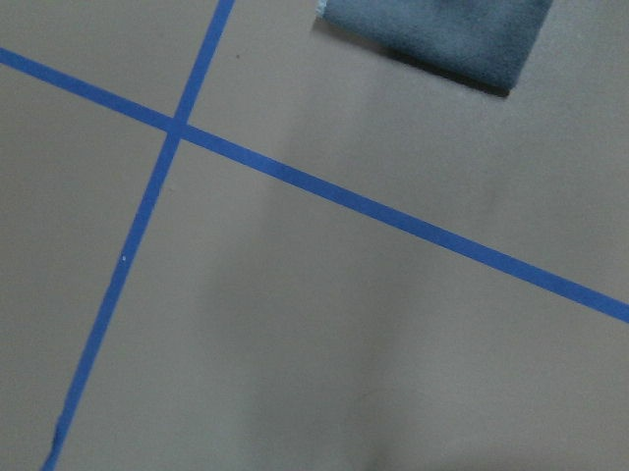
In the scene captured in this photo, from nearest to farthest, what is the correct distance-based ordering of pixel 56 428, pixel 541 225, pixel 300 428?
pixel 541 225
pixel 300 428
pixel 56 428

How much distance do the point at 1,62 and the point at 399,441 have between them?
367 millimetres

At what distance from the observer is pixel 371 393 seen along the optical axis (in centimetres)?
28.3

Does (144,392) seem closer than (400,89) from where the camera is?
No

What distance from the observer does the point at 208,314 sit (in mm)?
296

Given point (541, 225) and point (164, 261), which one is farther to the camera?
point (164, 261)

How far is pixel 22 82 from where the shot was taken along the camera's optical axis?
0.311m

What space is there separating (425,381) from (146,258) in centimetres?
19.5

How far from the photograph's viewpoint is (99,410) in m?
0.309

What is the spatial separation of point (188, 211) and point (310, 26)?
0.140m

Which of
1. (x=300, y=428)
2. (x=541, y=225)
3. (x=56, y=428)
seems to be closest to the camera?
(x=541, y=225)

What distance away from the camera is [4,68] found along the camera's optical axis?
0.312 metres

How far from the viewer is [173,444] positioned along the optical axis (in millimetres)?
302

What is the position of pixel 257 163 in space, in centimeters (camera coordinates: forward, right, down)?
(28.9, -3.7, -4.5)

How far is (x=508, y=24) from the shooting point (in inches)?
10.05

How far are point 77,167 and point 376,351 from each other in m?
0.233

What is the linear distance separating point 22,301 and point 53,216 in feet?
0.212

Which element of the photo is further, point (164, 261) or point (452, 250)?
point (164, 261)

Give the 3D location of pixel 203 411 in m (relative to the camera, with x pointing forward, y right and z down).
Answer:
(0.298, -0.073, 0.117)

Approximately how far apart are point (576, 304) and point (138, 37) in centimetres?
32.0

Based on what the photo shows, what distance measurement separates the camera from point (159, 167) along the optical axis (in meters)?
0.298

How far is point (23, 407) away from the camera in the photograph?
318mm

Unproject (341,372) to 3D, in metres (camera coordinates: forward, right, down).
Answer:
(0.285, 0.016, 0.087)
